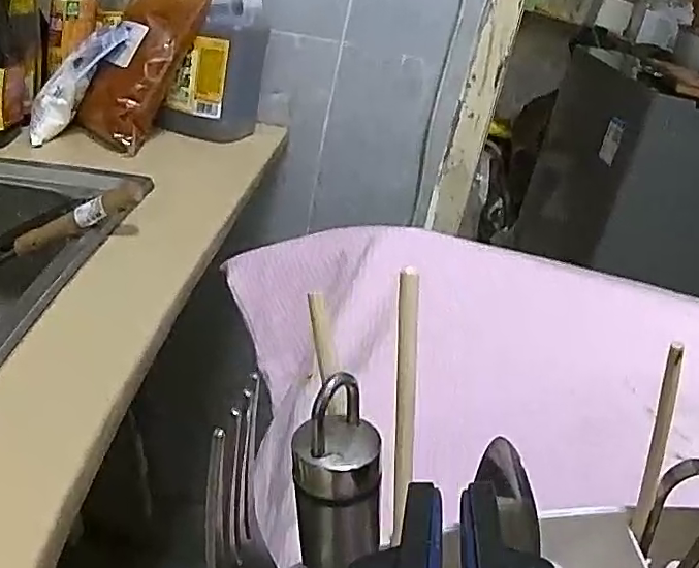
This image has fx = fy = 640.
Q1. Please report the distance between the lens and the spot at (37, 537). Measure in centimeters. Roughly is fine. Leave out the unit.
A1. 27

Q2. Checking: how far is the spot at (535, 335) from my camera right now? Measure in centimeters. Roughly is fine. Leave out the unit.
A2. 47

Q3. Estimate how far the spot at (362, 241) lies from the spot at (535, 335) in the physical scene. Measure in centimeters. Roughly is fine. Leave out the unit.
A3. 15

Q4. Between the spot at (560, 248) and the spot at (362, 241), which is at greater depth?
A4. spot at (560, 248)

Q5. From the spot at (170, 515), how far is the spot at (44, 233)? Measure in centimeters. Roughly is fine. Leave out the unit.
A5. 72

